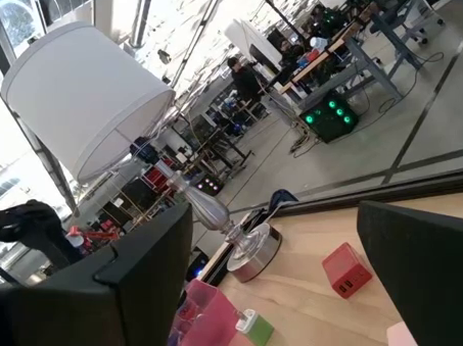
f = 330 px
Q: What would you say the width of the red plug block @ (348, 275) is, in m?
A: 0.046 m
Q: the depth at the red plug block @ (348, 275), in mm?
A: 393 mm
